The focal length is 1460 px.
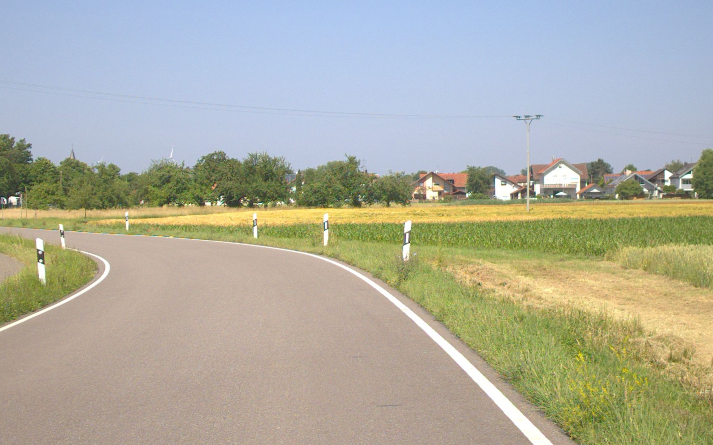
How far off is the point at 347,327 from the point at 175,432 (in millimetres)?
7600

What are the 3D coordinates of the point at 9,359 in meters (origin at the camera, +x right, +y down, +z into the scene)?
(-3.61, 1.42, 15.17)

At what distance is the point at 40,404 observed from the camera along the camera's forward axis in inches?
446

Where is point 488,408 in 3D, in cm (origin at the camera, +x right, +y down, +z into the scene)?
(94, 131, 1039)

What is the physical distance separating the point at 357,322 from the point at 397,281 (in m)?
7.77

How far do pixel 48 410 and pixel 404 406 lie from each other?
268 cm

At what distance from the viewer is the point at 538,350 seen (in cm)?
1215

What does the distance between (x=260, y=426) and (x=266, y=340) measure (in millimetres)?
6101

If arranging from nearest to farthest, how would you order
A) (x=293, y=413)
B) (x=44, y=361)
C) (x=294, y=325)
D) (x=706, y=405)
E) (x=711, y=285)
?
1. (x=293, y=413)
2. (x=706, y=405)
3. (x=44, y=361)
4. (x=294, y=325)
5. (x=711, y=285)

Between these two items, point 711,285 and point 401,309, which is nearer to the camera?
point 401,309

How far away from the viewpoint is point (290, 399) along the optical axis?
1104 centimetres

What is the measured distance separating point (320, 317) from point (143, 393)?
7.21 meters

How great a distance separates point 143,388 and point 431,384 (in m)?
2.37

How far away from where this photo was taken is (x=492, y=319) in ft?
50.9

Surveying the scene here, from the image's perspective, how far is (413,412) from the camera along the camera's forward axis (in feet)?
33.6

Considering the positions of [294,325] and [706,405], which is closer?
[706,405]

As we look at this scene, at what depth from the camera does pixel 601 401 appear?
9.03 m

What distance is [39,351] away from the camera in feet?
52.2

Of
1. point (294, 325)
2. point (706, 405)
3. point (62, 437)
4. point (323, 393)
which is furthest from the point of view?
point (294, 325)

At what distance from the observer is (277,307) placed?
20824 mm

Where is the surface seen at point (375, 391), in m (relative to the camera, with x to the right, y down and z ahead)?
(0.14, 1.31, 11.37)

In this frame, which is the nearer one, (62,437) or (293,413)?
(62,437)

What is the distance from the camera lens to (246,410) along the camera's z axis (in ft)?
34.6
